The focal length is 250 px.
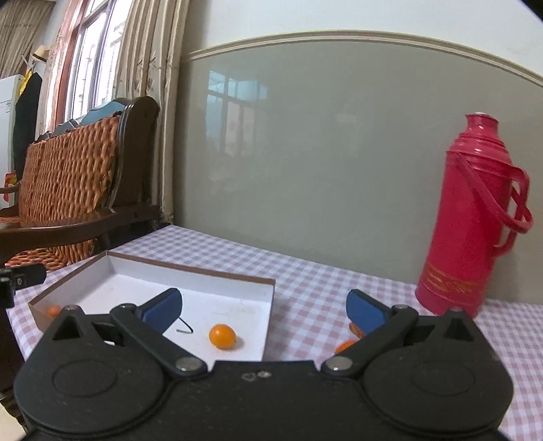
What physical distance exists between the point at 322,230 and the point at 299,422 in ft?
1.848

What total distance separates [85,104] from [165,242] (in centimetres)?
166.7

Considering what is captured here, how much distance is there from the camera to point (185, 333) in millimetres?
302

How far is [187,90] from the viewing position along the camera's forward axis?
0.684m

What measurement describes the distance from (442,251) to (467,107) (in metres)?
0.320

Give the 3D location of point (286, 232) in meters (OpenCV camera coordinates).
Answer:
(0.036, 0.031, 0.631)

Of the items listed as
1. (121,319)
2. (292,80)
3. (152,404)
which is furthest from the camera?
(292,80)

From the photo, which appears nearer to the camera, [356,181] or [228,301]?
[228,301]

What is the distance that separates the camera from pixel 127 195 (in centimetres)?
64.3

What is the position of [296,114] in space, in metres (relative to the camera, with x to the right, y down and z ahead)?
(0.060, -0.249, 0.561)

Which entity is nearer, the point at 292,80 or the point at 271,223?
the point at 292,80

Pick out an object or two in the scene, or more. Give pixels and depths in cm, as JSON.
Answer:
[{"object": "red thermos", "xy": [473, 221], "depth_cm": 31.7}]

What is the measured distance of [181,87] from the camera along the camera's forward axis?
2.266 feet

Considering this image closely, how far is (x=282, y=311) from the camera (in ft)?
1.244

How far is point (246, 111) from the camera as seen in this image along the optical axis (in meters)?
0.616

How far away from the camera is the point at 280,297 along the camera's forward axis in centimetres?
41.7

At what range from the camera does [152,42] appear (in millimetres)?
628

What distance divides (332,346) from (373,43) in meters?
0.608
